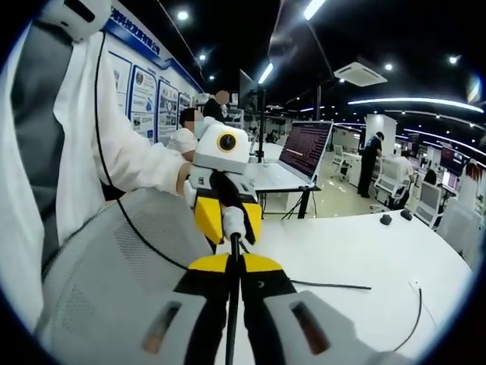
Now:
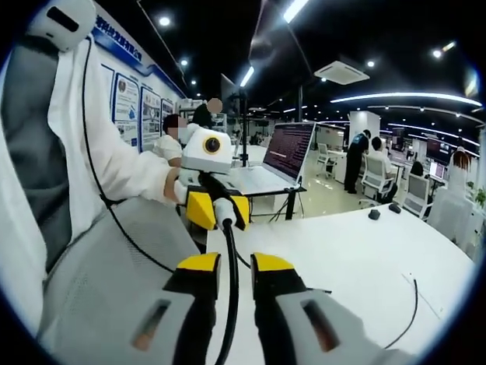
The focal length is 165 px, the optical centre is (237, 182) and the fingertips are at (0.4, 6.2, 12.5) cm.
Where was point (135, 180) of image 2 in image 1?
[145, 173]
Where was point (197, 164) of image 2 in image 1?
[210, 162]
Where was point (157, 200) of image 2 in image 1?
[169, 192]
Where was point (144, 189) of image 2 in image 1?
[154, 183]
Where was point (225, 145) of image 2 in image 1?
[241, 143]
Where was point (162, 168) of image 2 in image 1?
[174, 162]
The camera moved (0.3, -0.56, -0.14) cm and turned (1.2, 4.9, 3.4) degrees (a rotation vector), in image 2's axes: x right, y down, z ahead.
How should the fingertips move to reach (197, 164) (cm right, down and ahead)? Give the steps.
In image 1: (210, 162)
Lens distortion: small
Corrected for the turn = (210, 162) rotated by (-1.2, -4.9, -3.4) degrees = (194, 167)
Shift in x = 194 - 197 = -3 px, too small to triangulate
Depth: about 24.0 cm
Right of the camera: about -6.1 cm
Down from the camera: about -2.6 cm
From the fingertips = (right, down, depth) - fingertips = (-6.1, -2.6, 24.0) - (0.4, 6.2, 12.5) = (-6.5, -8.8, 11.5) cm
Between the fingers? no
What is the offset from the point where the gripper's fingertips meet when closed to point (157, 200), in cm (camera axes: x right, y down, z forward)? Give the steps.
In image 1: (169, 192)
Lens distortion: small
Corrected for the turn = (169, 192) rotated by (-1.2, -4.9, -3.4) degrees = (153, 201)
Shift in x = 153 - 157 = -4 px, too small to triangulate
Depth: about 30.1 cm
Right of the camera: about -16.1 cm
Down from the camera: about 3.7 cm
From the fingertips = (right, down, depth) - fingertips = (-16.1, 3.7, 30.1) - (0.4, 6.2, 12.5) = (-16.5, -2.5, 17.6) cm
Between the fingers? no
